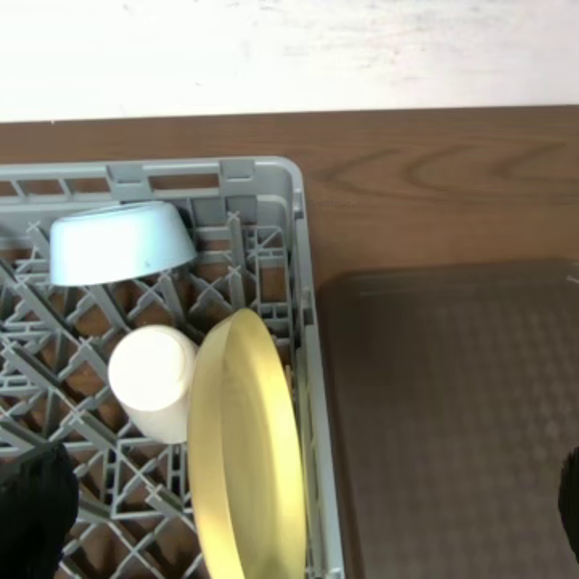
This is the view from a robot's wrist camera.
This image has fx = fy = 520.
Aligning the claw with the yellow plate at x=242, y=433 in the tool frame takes 4.2 centimeters to the left and 14.2 centimeters down.
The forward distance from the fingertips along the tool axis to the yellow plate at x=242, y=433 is 17.2 centimeters.
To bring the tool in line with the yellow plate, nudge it left.
